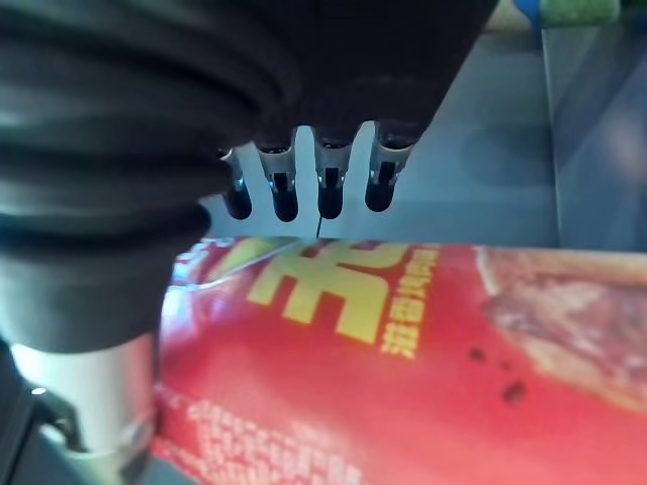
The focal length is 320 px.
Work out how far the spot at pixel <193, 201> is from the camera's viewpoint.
That's 2.4 inches.
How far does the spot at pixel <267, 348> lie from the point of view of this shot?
3.0 inches, roughly.
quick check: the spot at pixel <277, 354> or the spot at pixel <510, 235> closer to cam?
That would be the spot at pixel <277, 354>.
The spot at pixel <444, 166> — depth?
13.5 inches or so.
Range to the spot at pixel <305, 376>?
I'd estimate 2.8 inches.
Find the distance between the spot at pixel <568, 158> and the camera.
Estimated at 11.4 inches.
